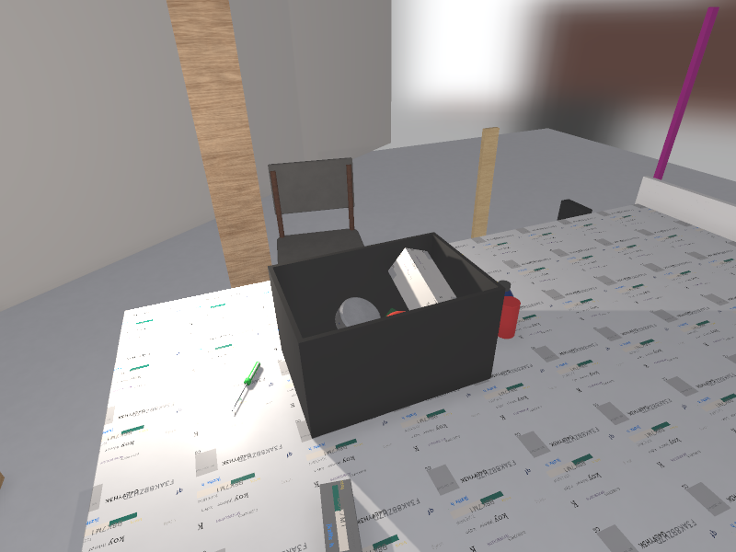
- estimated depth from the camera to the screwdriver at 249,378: 0.884m
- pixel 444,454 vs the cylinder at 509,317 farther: the cylinder at 509,317
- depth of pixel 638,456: 0.721m
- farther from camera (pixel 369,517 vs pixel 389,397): pixel 389,397
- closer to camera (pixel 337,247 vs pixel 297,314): pixel 297,314
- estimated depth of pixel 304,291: 0.915m
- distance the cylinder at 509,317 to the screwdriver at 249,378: 0.574m
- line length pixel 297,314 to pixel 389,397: 0.278m
